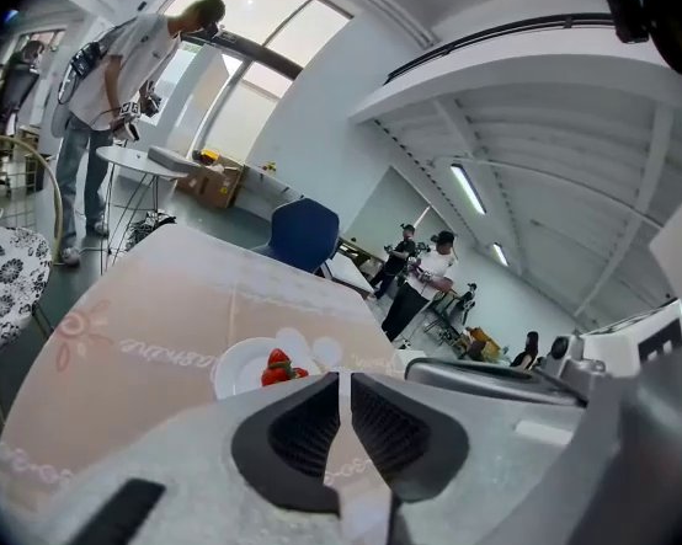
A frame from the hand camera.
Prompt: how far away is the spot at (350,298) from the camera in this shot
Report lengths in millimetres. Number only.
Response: 596

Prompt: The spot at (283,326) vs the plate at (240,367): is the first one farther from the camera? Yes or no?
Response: yes

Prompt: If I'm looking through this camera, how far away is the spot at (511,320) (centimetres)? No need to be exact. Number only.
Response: 374

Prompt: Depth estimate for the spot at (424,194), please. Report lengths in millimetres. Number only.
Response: 4144

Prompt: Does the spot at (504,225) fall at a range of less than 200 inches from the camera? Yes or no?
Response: yes

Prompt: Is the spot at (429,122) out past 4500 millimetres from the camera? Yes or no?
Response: no

